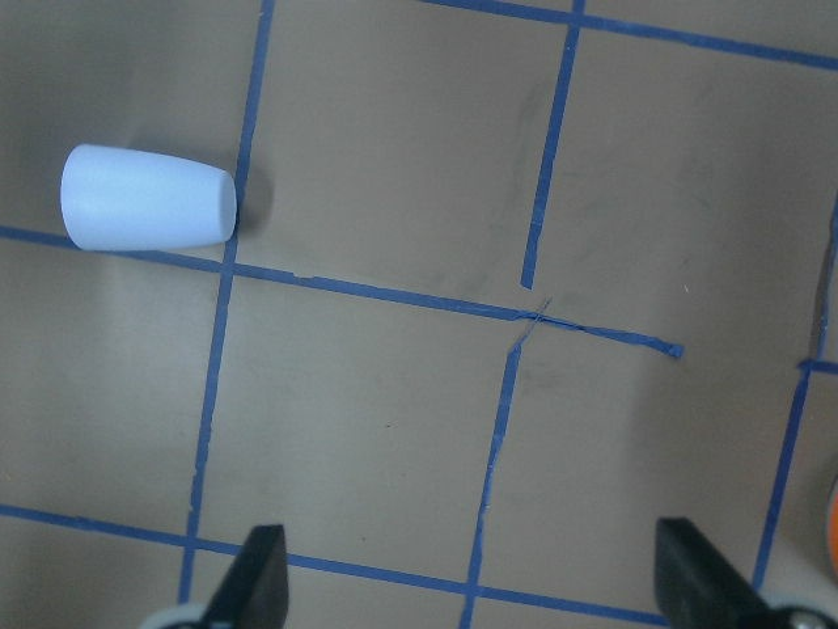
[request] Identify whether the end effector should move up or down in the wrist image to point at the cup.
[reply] up
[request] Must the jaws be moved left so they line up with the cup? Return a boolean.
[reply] True
